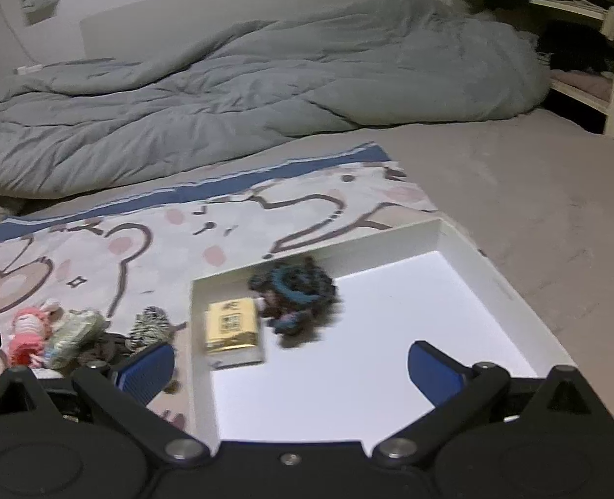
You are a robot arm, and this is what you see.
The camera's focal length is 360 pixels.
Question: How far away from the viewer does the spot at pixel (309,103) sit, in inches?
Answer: Approximately 30.6 in.

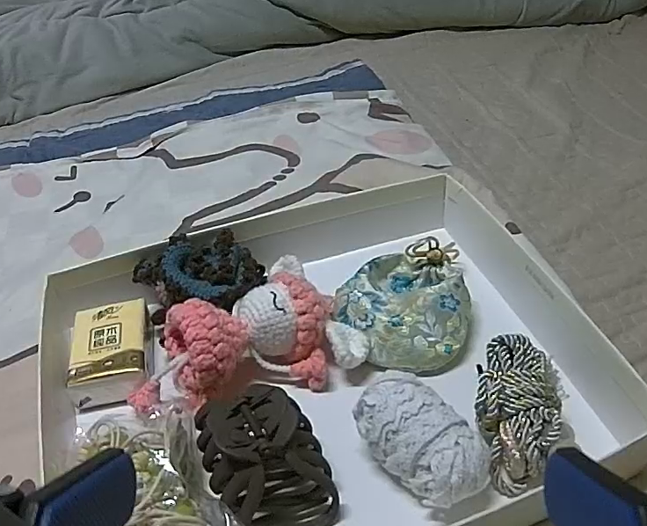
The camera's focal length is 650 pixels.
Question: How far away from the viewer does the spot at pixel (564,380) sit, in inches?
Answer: Approximately 15.3 in.

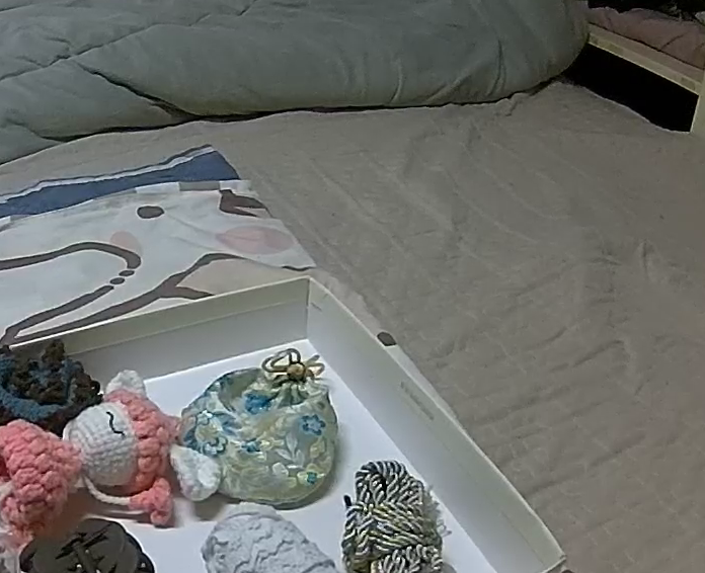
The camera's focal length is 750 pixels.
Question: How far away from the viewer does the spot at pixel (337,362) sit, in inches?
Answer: Approximately 19.6 in.

